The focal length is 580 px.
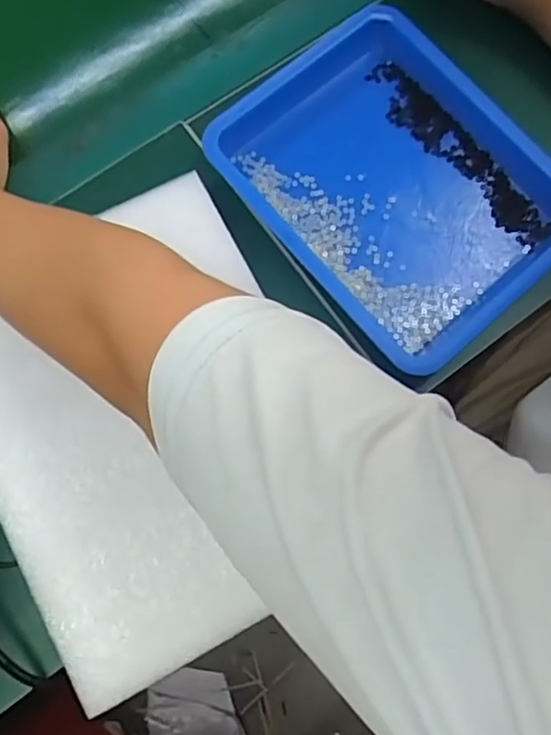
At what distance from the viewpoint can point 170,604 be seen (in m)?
0.310

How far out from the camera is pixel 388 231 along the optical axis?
38.9cm

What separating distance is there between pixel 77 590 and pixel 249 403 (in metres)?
0.215

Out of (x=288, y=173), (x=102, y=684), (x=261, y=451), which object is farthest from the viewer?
(x=288, y=173)

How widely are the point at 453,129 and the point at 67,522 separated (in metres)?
0.358

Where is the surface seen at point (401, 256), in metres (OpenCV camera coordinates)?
(0.085, -0.075, 0.385)

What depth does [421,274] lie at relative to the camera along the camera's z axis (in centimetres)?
38.3

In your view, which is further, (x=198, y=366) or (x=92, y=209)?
(x=92, y=209)

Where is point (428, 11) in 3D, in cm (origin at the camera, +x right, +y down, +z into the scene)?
(10.9, -25.5, 40.5)

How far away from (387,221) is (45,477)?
0.269m

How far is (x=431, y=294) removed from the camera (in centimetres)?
38.0

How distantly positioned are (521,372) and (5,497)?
445 mm

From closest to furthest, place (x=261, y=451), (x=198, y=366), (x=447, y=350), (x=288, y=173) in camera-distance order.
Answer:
(x=261, y=451)
(x=198, y=366)
(x=447, y=350)
(x=288, y=173)

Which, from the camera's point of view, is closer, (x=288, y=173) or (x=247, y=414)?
(x=247, y=414)

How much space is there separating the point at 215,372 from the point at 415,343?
23.0 centimetres

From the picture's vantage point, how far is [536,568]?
111mm

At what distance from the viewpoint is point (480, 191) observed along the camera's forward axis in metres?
0.395

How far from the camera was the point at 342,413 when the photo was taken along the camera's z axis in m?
0.151

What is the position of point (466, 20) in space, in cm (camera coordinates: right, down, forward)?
(13.8, -25.1, 40.9)

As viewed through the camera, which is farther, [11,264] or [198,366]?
[11,264]

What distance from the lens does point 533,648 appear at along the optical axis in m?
0.102

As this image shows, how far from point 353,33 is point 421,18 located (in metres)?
0.055

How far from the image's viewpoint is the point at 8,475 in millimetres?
326
